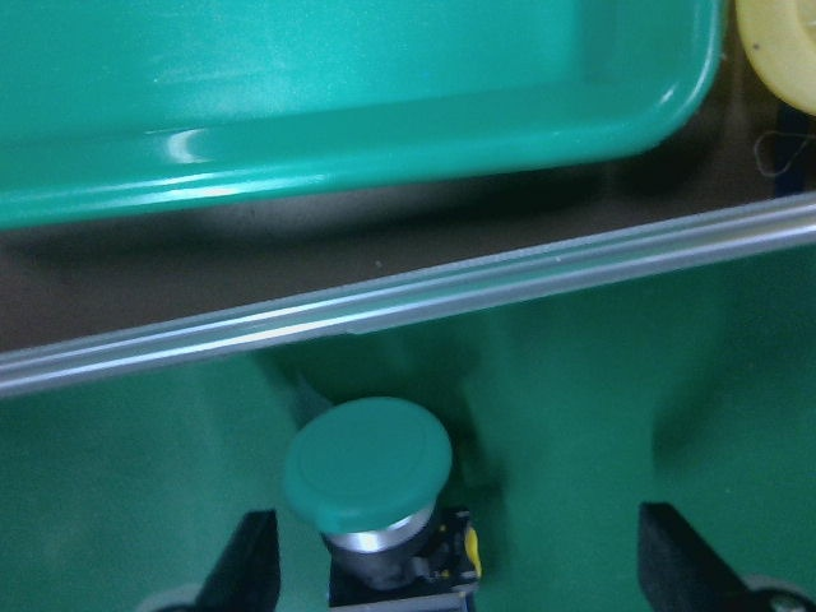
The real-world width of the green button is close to 40 millimeters.
